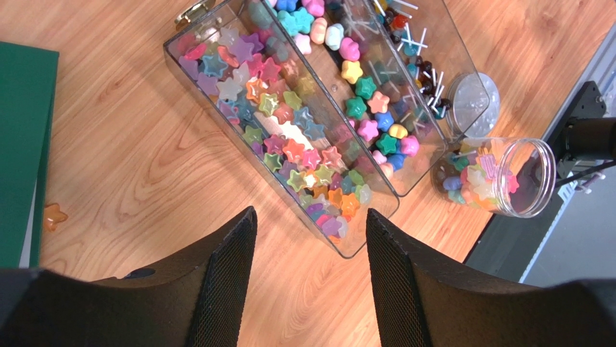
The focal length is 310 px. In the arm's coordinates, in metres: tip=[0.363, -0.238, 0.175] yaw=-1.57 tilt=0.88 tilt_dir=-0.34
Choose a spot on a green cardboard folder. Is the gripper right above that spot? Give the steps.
Green cardboard folder: at (29, 64)
Going straight down, the gripper lands at: (246, 185)
Error right in the picture ≈ -0.155 m
Error up in the picture ≈ 0.090 m
Picture right, in the arm's axes = (cos(yaw), sin(yaw)) = (cos(-1.57), sin(-1.57)) = (0.001, -1.000)
Picture up, in the arm's axes = (-sin(yaw), cos(yaw)) = (1.000, 0.001)
Move = error right × picture right + error up × picture up = -0.155 × (0.001, -1.000) + 0.090 × (1.000, 0.001) = (0.090, 0.155) m
Goal = tip + move = (0.363, -0.238) + (0.090, 0.155) = (0.453, -0.083) m
Distance to move = √(0.090² + 0.155²) = 0.179 m
Lined up (within 0.02 m)? 0.179 ≥ 0.02, so no
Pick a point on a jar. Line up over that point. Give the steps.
Jar: at (493, 176)
Going straight down, the gripper lands at: (246, 185)
Error right in the picture ≈ 0.241 m
Error up in the picture ≈ 0.012 m
Picture right, in the arm's axes = (cos(yaw), sin(yaw)) = (cos(-1.57), sin(-1.57)) = (0.001, -1.000)
Picture up, in the arm's axes = (-sin(yaw), cos(yaw)) = (1.000, 0.001)
Move = error right × picture right + error up × picture up = 0.241 × (0.001, -1.000) + 0.012 × (1.000, 0.001) = (0.012, -0.241) m
Goal = tip + move = (0.363, -0.238) + (0.012, -0.241) = (0.375, -0.479) m
Distance to move = √(0.012² + (-0.241)²) = 0.241 m
Lined up already (within 0.02 m)? 0.241 ≥ 0.02, so no
